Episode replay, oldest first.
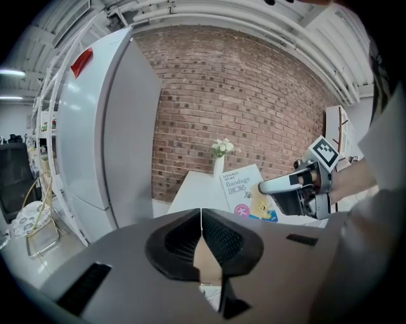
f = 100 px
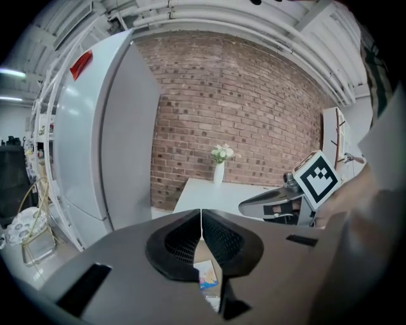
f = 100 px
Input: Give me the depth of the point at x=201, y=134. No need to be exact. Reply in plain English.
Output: The camera is 32 inches from the point at x=201, y=134.
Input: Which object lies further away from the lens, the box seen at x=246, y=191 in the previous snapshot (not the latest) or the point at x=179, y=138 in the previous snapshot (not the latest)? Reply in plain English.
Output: The farther one is the point at x=179, y=138 in the previous snapshot (not the latest).
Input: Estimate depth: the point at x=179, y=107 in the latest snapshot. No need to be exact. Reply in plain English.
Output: Depth: 30 inches.
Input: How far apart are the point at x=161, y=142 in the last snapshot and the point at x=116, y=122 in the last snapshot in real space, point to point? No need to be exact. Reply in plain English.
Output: About 19 inches apart.
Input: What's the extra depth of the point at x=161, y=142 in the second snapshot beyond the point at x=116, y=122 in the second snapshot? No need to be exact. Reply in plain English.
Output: I'd say 19 inches.
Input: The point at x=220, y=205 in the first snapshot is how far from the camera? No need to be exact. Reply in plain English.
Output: 18 inches, roughly.
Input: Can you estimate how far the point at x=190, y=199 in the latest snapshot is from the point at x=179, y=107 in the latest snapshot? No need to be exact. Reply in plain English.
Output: I get 30 inches.
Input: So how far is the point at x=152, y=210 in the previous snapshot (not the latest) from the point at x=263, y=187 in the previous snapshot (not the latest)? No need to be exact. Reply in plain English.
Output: Straight line: 44 inches.
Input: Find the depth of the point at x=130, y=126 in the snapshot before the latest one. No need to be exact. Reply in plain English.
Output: That's 18 inches.
